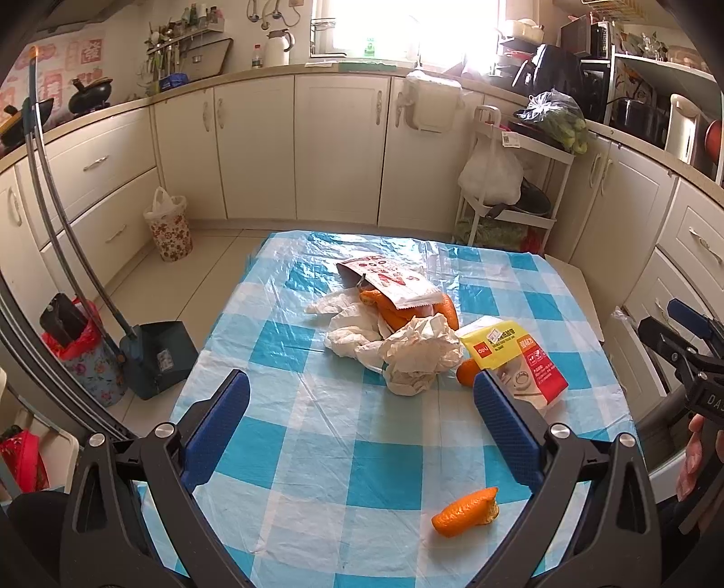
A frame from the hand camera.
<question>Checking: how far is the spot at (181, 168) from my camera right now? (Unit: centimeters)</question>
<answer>Approximately 104.4 centimeters.</answer>
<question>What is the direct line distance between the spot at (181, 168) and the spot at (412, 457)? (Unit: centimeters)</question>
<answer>Approximately 144.2 centimeters.</answer>
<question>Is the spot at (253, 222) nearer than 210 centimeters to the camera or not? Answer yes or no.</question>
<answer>Yes.</answer>
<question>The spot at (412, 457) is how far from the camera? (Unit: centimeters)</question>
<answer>Approximately 19.3 centimeters.</answer>
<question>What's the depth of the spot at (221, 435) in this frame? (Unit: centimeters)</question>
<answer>Approximately 8.0 centimeters.</answer>
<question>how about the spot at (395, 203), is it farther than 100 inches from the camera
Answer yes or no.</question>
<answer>No.</answer>
